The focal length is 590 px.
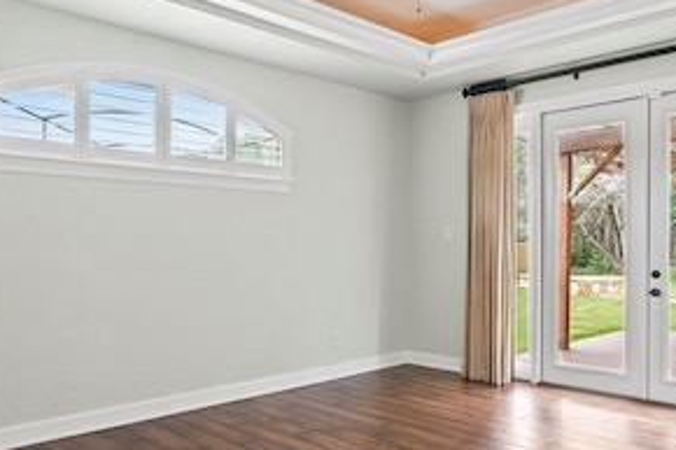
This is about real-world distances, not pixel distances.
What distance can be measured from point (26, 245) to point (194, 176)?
1.37 metres

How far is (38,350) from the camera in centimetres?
367

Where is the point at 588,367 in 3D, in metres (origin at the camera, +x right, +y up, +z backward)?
(2.16, -1.26, -5.47)

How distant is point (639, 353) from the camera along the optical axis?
16.9 ft

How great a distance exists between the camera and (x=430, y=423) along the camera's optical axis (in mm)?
4305

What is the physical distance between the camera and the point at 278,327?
5.19 meters

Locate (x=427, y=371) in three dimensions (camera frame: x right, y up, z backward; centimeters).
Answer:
(85, -147, -604)

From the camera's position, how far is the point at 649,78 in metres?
5.09

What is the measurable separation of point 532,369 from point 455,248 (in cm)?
134

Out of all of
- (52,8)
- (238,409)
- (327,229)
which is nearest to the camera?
(52,8)

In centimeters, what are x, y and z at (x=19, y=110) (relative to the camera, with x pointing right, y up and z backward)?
(-207, 73, -364)

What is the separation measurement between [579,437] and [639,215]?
2.01 metres

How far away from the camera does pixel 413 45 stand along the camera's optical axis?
16.9 ft

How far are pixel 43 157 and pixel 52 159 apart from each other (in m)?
0.06

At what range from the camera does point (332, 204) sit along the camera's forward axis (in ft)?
18.8

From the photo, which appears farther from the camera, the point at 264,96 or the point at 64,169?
the point at 264,96

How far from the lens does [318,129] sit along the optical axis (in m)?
5.58

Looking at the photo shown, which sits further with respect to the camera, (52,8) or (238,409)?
(238,409)

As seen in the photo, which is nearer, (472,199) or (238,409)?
(238,409)

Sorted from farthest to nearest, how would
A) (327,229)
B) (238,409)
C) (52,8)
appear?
(327,229) > (238,409) > (52,8)

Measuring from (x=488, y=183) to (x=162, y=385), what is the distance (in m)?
3.48

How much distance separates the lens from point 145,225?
425 cm

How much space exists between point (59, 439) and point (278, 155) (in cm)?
284
